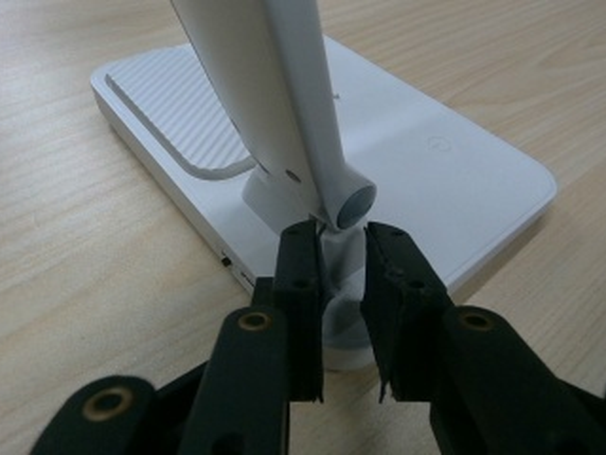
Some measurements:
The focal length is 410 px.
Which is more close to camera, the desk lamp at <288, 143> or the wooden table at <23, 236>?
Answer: The desk lamp
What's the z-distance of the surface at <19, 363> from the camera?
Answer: 11.6 centimetres
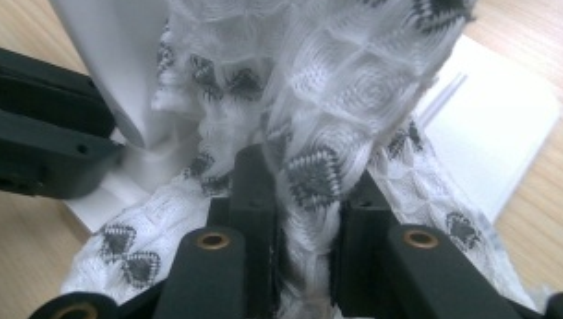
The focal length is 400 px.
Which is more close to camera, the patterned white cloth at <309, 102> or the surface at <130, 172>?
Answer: The patterned white cloth at <309, 102>
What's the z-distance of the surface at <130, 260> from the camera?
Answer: 8.8 centimetres
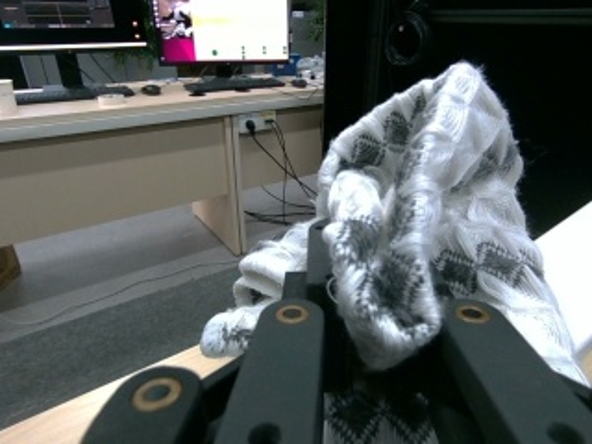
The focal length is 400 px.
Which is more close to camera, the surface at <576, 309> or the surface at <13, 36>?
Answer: The surface at <576, 309>
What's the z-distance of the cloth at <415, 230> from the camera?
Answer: 7.7 centimetres
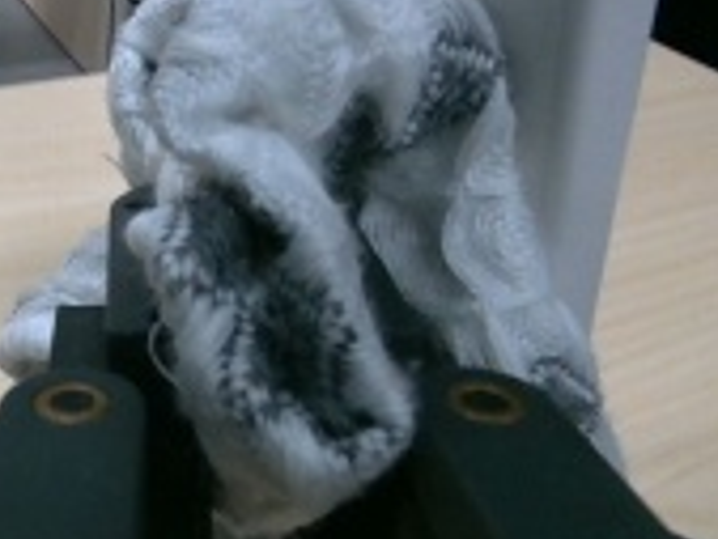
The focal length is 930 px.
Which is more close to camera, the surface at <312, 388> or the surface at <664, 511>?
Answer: The surface at <312, 388>
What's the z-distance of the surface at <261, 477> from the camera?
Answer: 7.5 centimetres
